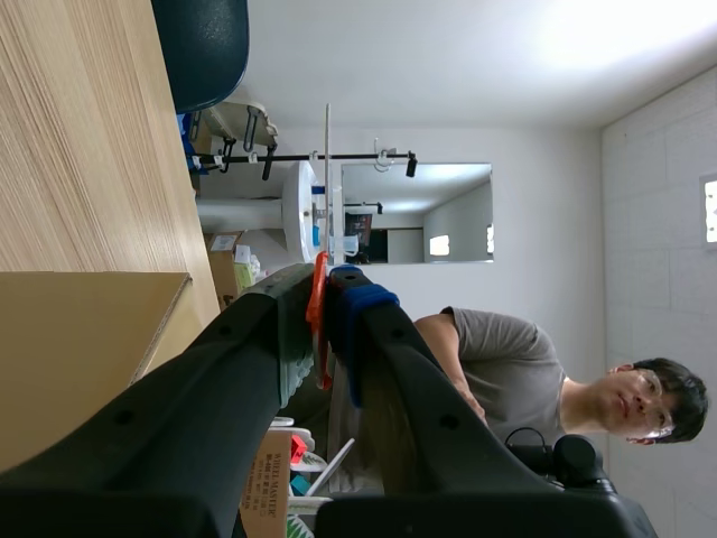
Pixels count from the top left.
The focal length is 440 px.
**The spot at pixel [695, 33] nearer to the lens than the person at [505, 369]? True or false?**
False.

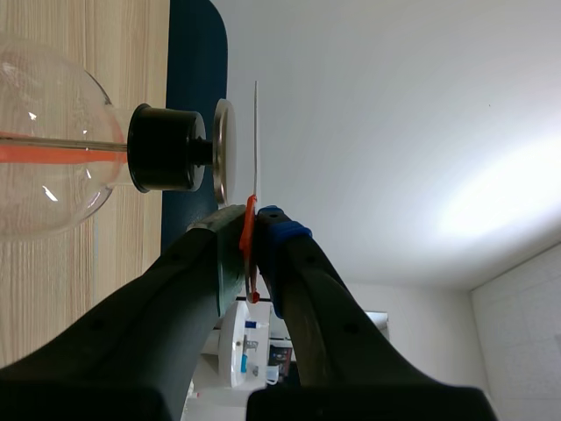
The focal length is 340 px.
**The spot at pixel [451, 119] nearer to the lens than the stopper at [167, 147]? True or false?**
False.

